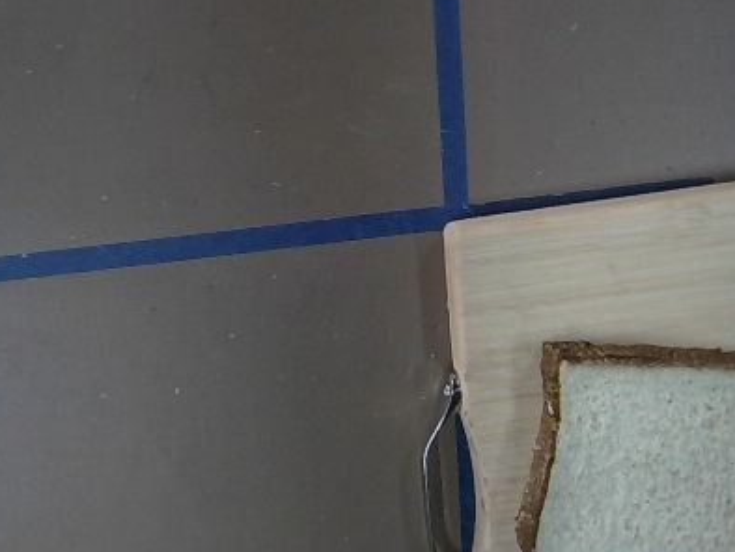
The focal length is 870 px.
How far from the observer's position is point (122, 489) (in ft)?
1.184

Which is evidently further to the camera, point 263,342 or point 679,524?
point 679,524

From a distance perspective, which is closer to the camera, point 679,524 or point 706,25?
point 706,25

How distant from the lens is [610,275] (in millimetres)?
353

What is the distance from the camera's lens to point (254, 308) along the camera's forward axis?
1.147 feet

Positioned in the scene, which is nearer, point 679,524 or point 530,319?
point 530,319

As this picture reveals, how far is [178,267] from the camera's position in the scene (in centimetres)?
33.9

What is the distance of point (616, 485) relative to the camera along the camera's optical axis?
0.369 meters

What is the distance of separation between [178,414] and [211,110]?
4.96 inches

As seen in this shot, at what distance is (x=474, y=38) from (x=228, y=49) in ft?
0.308

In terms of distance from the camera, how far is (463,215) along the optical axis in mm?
354

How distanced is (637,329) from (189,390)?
0.185 meters

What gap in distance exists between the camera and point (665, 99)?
355 mm

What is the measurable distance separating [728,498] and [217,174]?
255 mm

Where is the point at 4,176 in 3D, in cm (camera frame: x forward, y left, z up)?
(31.6, 13.5, 3.7)

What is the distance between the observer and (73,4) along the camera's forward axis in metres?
0.303

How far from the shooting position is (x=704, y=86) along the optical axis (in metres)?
0.356

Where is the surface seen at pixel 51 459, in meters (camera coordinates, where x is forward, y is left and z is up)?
(0.351, 0.130, -0.076)

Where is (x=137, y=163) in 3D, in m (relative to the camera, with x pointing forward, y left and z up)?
(0.324, 0.087, 0.043)

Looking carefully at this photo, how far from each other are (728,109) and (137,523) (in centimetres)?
30.0

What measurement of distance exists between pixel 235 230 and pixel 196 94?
5.5 cm
